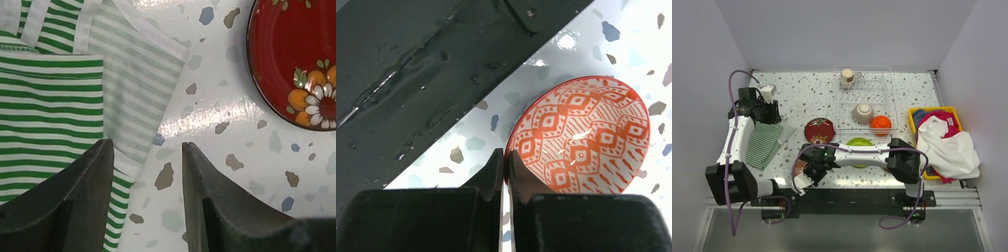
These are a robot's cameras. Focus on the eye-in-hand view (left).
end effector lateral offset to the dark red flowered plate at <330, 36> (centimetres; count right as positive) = 15.7
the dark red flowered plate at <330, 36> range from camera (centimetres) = 30.4
